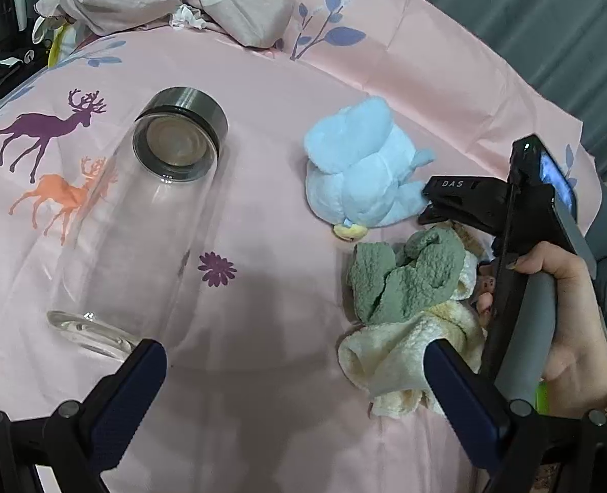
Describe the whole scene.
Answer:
Several household items rest on a pink patterned cloth, including a clear bottle lying on its side, a soft plush toy and some crumpled towels. A hand on the right holds a dark handheld device, and two gripper jaws show at the bottom of the view. A grey-green curtain or fabric hangs in the upper right corner.
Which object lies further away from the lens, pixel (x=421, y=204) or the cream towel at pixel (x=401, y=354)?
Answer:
pixel (x=421, y=204)
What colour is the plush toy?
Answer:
The plush toy is light blue.
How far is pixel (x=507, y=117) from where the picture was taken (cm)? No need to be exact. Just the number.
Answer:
48
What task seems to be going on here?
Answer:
Possibly picking up or sorting household items
